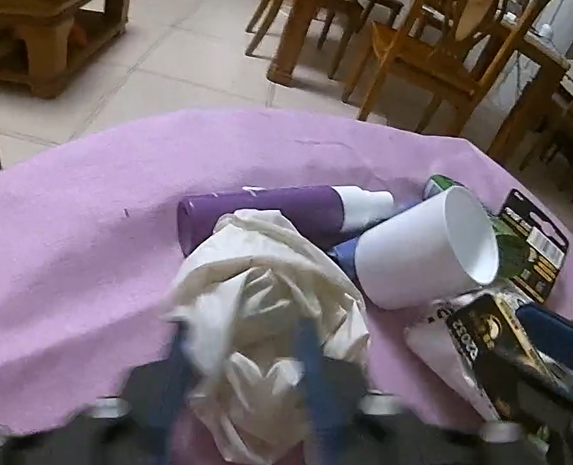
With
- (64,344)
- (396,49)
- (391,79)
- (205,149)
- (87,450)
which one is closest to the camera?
(87,450)

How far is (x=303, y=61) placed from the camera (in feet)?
6.918

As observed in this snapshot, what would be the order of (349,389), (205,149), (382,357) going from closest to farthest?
(349,389) → (382,357) → (205,149)

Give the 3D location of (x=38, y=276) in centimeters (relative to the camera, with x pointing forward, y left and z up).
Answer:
(12.4, 8.8, -1.6)

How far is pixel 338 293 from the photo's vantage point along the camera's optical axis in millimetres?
124

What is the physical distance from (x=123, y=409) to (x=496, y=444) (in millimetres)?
79

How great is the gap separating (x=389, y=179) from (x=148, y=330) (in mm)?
164

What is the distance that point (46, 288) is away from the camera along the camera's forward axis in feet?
0.403

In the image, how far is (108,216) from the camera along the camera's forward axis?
5.96 inches

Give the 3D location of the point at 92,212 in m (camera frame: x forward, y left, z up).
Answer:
(0.150, 0.078, 0.008)

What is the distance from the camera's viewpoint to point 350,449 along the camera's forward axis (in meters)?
0.072

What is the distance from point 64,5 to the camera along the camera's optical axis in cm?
106.5

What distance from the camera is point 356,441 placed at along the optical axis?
0.074 metres

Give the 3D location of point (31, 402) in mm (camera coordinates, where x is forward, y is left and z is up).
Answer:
(98, 77, -53)

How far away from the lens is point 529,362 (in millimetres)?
126

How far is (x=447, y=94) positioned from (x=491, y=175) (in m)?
1.277

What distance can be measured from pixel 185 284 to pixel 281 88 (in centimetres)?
183.0

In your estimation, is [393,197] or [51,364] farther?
[393,197]

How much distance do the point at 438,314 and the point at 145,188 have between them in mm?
135

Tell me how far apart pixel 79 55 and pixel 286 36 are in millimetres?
909

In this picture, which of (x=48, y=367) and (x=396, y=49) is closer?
(x=48, y=367)

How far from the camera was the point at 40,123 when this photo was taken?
3.815 ft

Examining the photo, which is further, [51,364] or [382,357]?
[382,357]
